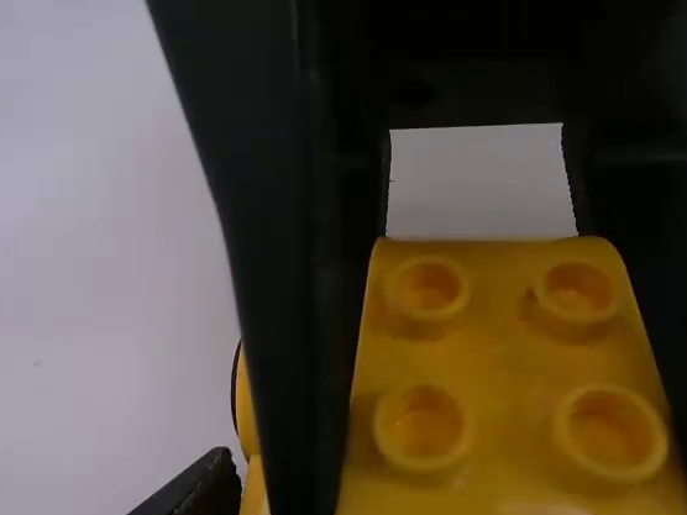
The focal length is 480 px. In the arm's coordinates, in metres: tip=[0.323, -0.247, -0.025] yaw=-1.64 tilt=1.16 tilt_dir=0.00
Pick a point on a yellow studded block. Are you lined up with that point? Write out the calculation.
Yellow studded block: pixel (504, 494)
Spot straight below the gripper: (382, 476)
Error right in the picture ≈ 0.019 m
Error up in the picture ≈ -0.019 m
Picture right, in the arm's axes = (cos(yaw), sin(yaw)) = (cos(-1.64), sin(-1.64)) = (-0.069, -0.998)
Picture up, in the arm's axes = (-sin(yaw), cos(yaw)) = (0.998, -0.069)
Move = error right * picture right + error up * picture up = 0.019 * (-0.069, -0.998) + (-0.019) * (0.998, -0.069) = (-0.020, -0.018) m
Target = tip + move = (0.323, -0.247) + (-0.020, -0.018) = (0.303, -0.265) m
Length of the move = sqrt((-0.020)^2 + (-0.018)^2) = 0.027 m
Lined up (within 0.02 m)? 0.027 >= 0.02, so no
